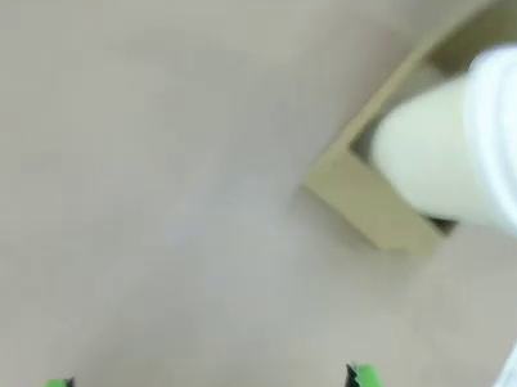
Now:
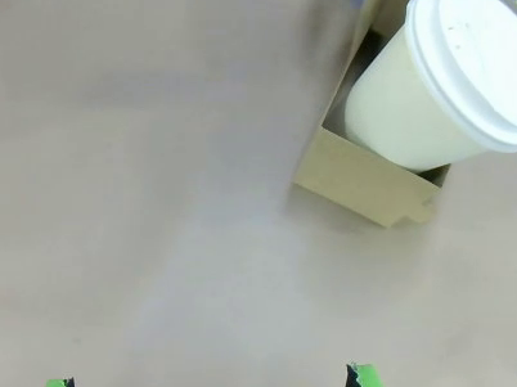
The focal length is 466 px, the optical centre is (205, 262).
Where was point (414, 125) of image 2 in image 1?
[443, 183]
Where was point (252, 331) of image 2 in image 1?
[229, 322]
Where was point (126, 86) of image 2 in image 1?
[159, 45]
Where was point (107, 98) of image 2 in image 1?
[137, 52]
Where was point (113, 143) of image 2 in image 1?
[134, 101]
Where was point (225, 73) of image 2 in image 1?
[263, 56]
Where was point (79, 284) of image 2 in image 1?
[69, 238]
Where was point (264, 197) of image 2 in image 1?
[272, 192]
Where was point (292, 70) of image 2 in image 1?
[331, 69]
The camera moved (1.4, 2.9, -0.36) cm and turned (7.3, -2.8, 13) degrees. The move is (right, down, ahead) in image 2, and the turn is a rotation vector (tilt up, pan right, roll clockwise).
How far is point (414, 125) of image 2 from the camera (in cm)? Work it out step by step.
Same point in image 1: (443, 183)
Lens distortion: too large to triangulate
Depth ≈ 20.6 cm
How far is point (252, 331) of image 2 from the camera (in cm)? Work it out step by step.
Same point in image 1: (229, 322)
Lens distortion: small
With the camera's turn undone = (229, 322) rotated by (-7.3, 2.8, -13) degrees = (273, 374)
Disparity in y = 374 - 331 = 43 px
Pixels from centre = 374 - 262 = 112 px
Depth = (focal length × move down - pixels from centre × move ahead) / disparity = (466 × 2.9 - 112 × (-0.36)) / 43 = (1351.4 - (-40.32)) / 43 = 1391.72 / 43 = 32.4 cm
